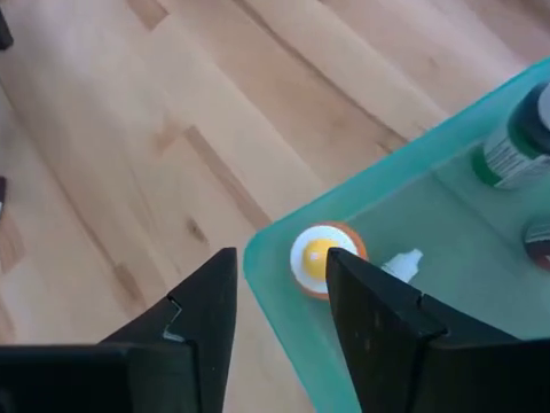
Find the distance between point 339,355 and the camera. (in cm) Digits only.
23.4
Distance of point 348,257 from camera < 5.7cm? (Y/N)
N
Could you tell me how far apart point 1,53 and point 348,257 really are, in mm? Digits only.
417
